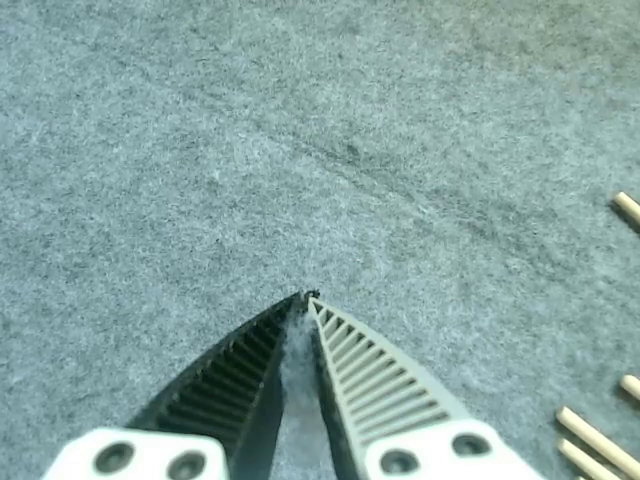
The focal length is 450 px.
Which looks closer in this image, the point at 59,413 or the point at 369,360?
the point at 369,360

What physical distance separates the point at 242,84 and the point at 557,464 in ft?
0.648

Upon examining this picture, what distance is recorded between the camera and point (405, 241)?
0.182m

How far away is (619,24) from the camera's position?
206mm

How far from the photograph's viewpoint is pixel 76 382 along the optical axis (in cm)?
17.4

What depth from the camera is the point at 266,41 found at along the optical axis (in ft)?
0.706

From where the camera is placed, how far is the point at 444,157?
0.192 meters

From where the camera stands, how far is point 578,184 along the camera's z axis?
0.185 metres

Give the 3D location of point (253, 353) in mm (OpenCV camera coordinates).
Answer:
(-16, 27, 108)

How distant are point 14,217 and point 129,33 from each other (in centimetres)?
10.2

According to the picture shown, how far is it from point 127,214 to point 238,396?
0.416 feet

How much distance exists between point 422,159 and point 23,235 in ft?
0.568

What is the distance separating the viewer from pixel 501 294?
0.571 feet

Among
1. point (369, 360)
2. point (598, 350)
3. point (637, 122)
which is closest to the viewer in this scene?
point (369, 360)

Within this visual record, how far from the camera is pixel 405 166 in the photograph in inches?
7.54

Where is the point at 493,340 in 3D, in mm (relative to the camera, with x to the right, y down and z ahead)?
(65, 38, 169)

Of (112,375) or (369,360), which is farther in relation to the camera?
(112,375)

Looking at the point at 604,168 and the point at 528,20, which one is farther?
the point at 528,20

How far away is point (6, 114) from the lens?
0.212 meters

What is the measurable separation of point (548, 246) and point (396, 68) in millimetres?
101

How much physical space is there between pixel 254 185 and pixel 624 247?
15.0 centimetres

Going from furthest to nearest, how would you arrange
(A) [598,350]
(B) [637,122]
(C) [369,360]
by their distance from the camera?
(B) [637,122]
(A) [598,350]
(C) [369,360]

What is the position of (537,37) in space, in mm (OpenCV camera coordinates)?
(99, -92, 206)
